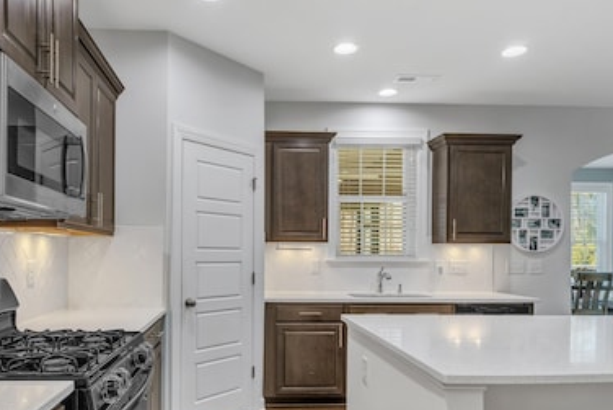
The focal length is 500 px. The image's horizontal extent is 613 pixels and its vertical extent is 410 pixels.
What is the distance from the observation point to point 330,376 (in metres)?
4.12

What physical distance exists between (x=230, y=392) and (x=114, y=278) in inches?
48.9

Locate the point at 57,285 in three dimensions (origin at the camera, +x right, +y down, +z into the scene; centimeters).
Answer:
(-152, 49, 291)

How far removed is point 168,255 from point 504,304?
288cm

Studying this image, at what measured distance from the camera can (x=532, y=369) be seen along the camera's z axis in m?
1.61

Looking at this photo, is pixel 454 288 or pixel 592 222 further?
pixel 592 222

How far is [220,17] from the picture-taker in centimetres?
330

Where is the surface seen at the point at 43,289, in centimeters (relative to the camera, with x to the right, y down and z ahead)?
(-150, 48, 269)

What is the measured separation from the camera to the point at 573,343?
6.90 feet

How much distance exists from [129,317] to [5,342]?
0.88m

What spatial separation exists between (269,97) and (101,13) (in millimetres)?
1991

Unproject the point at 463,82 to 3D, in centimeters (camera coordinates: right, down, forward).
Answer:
(134, -104, 471)

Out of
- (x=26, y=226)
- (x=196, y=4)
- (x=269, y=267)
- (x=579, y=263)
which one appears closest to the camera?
(x=26, y=226)

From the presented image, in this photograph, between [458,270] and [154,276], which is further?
[458,270]

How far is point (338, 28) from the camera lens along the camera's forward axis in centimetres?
356

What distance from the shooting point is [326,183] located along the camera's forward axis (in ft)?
15.2

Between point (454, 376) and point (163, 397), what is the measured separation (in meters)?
2.21

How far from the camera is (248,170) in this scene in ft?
12.9

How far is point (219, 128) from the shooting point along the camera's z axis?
3745mm

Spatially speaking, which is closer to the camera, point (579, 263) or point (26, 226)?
point (26, 226)

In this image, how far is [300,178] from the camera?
4574 millimetres

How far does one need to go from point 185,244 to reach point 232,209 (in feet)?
1.76

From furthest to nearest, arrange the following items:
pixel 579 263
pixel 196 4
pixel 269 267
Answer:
1. pixel 579 263
2. pixel 269 267
3. pixel 196 4
